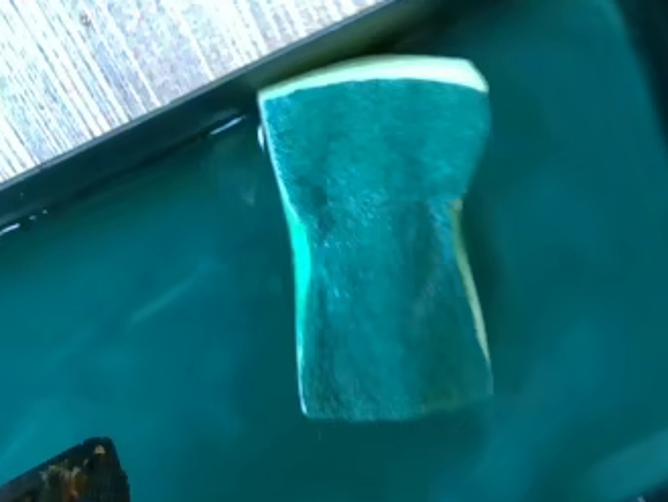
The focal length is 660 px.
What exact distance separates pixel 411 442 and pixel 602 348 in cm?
6.9

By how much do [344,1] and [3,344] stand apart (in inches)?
5.36

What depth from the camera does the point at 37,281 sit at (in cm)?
20.1

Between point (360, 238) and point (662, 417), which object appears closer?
point (360, 238)

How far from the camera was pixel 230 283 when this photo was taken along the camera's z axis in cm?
20.1

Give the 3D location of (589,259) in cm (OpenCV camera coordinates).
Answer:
(8.0, 0.3, 19.7)

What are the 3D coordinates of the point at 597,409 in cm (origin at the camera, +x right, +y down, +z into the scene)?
(8.8, 5.3, 20.9)

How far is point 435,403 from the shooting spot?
177 millimetres

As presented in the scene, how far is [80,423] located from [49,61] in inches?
4.07

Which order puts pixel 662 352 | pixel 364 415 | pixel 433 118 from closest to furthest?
pixel 433 118 → pixel 364 415 → pixel 662 352

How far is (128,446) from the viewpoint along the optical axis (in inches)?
8.39

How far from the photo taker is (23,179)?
160 millimetres

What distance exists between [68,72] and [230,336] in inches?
3.32

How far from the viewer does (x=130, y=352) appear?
8.12 inches

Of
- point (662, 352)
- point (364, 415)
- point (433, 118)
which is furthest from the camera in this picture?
point (662, 352)

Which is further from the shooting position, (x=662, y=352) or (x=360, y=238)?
(x=662, y=352)

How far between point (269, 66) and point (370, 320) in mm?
66

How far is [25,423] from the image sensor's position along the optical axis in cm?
21.2

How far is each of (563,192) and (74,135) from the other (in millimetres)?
139

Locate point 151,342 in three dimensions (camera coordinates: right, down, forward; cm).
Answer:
(-5.2, 2.7, 20.5)

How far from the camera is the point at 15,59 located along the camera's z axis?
190 mm

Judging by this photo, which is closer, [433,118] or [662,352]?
[433,118]

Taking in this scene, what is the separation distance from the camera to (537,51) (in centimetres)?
18.4
